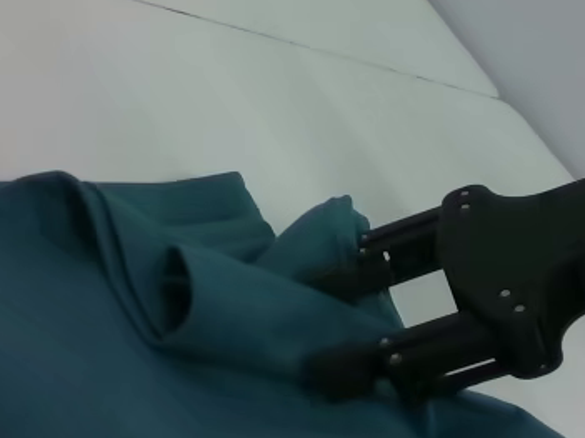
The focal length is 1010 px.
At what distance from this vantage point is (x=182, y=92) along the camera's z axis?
522mm

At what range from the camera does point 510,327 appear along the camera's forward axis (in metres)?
0.350

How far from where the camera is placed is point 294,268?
0.412 meters

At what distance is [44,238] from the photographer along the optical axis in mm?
350

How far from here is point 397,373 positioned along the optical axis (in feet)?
1.208

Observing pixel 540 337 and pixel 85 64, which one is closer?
pixel 540 337

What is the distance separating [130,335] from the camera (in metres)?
0.341

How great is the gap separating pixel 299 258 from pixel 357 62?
0.353 m

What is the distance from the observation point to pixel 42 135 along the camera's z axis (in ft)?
1.356

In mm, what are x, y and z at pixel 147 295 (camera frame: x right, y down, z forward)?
(-50, 26, 352)

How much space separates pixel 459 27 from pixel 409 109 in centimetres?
28.4

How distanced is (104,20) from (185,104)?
0.197 ft

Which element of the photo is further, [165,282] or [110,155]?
[110,155]

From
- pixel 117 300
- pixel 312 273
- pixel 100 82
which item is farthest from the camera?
pixel 100 82

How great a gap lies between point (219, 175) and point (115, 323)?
0.479ft

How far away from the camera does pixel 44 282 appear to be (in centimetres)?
33.6

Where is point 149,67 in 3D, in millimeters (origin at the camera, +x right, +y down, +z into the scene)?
(-73, -78, 516)

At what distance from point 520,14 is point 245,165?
537 millimetres

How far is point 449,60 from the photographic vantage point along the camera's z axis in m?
0.918

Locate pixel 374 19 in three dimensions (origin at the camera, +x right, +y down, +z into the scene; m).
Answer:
(0.069, -0.168, 0.846)

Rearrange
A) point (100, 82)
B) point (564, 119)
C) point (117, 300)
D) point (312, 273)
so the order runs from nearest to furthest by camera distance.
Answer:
1. point (117, 300)
2. point (312, 273)
3. point (100, 82)
4. point (564, 119)

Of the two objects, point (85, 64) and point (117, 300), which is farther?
point (85, 64)
